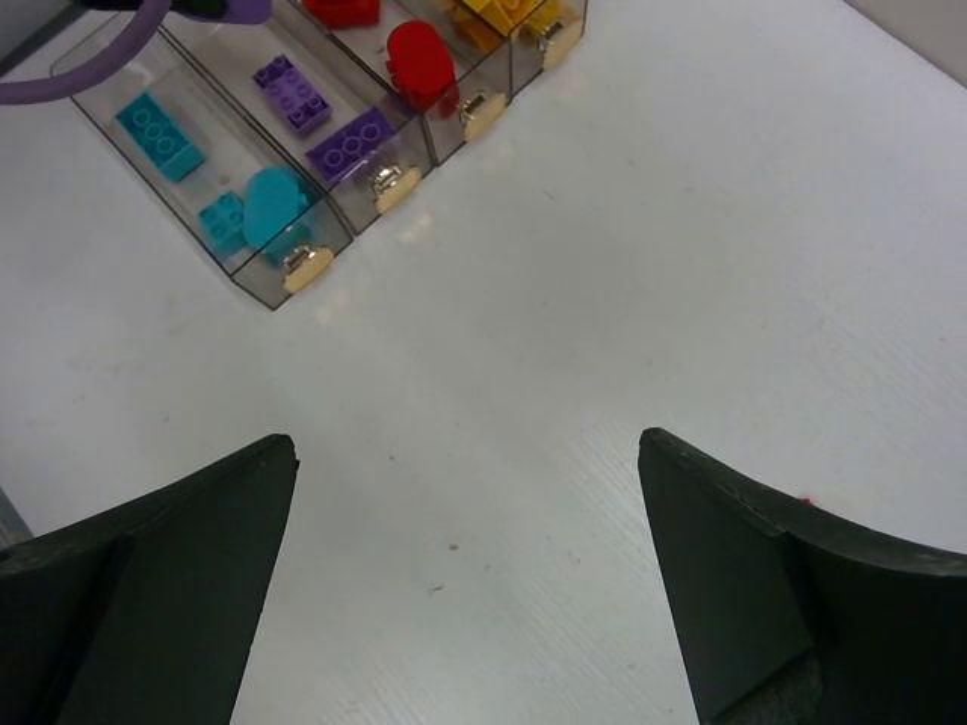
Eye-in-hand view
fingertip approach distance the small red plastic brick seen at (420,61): 0.360m.
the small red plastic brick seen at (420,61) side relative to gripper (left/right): Left.
